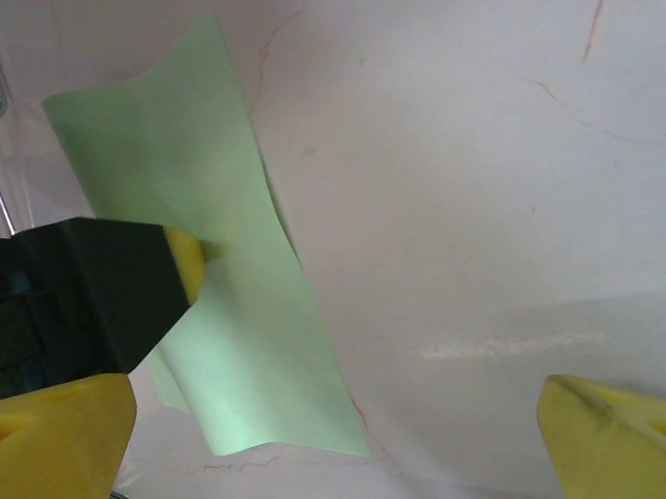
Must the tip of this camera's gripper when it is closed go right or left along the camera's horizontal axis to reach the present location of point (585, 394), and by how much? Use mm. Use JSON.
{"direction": "right", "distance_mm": 48}

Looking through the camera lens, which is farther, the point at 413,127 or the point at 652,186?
the point at 413,127

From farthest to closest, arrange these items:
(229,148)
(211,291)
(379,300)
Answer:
1. (211,291)
2. (229,148)
3. (379,300)

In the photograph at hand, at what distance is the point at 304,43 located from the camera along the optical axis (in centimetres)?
13.6

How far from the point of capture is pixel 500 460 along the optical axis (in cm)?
13.7

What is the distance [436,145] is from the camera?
0.119 m

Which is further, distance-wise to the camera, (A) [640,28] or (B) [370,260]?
(B) [370,260]

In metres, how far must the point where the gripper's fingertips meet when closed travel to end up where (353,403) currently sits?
0.085

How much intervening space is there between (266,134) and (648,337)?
136mm

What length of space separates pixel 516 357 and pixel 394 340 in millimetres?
42

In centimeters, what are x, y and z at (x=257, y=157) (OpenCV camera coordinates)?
(-2.9, -3.7, 16.4)

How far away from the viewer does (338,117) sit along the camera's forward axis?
13.6cm

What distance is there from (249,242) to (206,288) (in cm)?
4.9

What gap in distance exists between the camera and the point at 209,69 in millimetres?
166

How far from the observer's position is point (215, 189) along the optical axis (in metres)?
0.186

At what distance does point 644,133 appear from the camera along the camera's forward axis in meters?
0.090

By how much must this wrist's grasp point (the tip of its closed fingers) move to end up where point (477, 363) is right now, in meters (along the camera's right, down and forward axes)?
(0.046, 0.003, 0.038)

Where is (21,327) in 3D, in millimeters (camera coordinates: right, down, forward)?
(-98, 25, 129)

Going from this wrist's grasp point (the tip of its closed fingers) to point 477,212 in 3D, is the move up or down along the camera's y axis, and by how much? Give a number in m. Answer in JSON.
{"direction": "up", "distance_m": 0.044}

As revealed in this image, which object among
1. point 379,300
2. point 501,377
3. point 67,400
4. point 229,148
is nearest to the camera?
point 67,400

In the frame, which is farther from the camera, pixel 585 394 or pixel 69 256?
pixel 69 256

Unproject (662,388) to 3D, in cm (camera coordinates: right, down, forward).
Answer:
(8.4, 3.5, 10.2)

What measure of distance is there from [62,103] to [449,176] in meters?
0.251

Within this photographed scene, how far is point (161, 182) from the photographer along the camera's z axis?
0.691 ft

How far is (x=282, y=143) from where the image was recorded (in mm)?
154

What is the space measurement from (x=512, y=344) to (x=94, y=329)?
0.140 metres

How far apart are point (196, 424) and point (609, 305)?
25.4 centimetres
